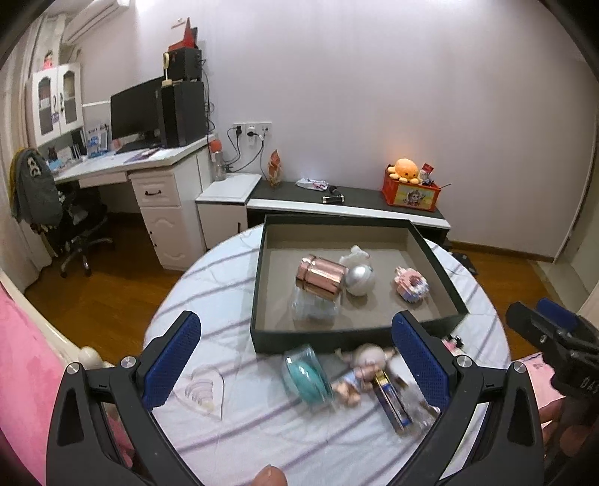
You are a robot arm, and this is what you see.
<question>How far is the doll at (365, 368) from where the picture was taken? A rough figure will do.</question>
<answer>21 centimetres</answer>
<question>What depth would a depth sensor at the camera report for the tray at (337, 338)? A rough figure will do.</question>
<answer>24 centimetres</answer>
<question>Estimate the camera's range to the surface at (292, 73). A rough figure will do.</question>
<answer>107 centimetres</answer>
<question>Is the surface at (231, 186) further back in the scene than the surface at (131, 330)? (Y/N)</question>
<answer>Y</answer>
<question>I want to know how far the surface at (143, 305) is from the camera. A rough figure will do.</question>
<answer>111 centimetres</answer>
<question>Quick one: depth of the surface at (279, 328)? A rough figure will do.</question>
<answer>29 centimetres</answer>
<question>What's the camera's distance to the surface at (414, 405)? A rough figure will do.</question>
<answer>19 centimetres</answer>
